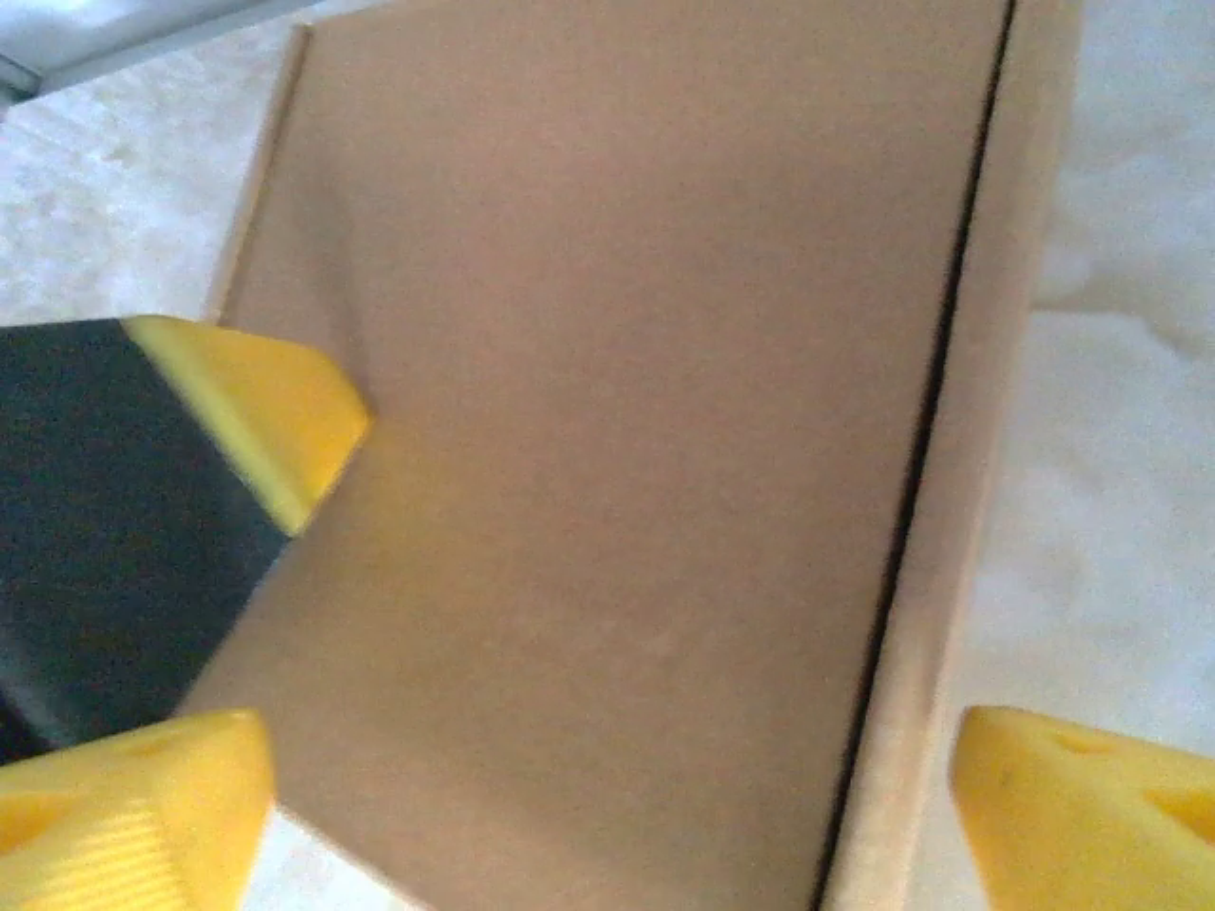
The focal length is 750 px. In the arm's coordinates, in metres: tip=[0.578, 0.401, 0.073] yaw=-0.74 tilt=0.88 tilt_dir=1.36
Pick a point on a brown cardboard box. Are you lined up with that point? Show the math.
Brown cardboard box: pixel (665, 274)
Spot straight below the gripper: (612, 745)
Error right in the picture ≈ 0.011 m
Error up in the picture ≈ 0.061 m
Picture right, in the arm's axes = (cos(yaw), sin(yaw)) = (cos(-0.74), sin(-0.74)) = (0.738, -0.674)
Picture up, in the arm's axes = (-sin(yaw), cos(yaw)) = (0.674, 0.738)
Move = error right · picture right + error up · picture up = 0.011 · (0.738, -0.674) + 0.061 · (0.674, 0.738) = (0.049, 0.038) m
New position = tip + move = (0.578, 0.401) + (0.049, 0.038) = (0.627, 0.439) m
Length of the move = √(0.049² + 0.038²) = 0.062 m
Lined up (within 0.02 m)? 0.062 ≥ 0.02, so no
